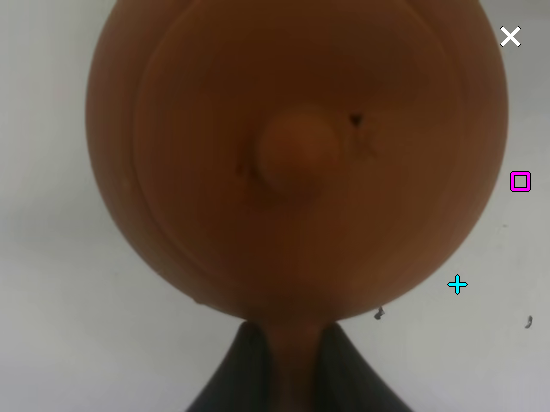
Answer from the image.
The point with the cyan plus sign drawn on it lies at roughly 22.8 centimetres from the camera.
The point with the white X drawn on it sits 20.1 centimetres from the camera.
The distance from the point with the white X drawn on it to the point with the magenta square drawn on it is 5.7 centimetres.
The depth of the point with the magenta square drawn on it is 21.3 centimetres.
